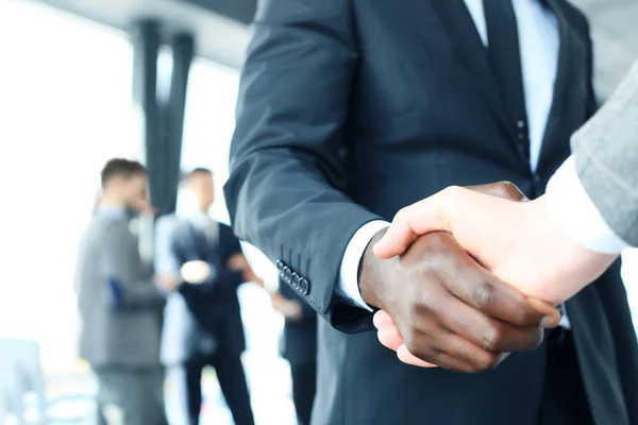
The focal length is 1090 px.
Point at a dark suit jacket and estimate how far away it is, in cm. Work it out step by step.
Location: (212, 292)
Edges: (188, 221), (223, 349)
Size in the image = √((223 - 188)² + (349 - 221)²) = 133 px
True size ≈ 56.0 cm
Depth = focal length · true size / size in the image = 1090 · 56.0 / 133 = 458.9 cm
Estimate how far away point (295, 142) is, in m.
2.149
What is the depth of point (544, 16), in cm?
238.7
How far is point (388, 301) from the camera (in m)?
1.898
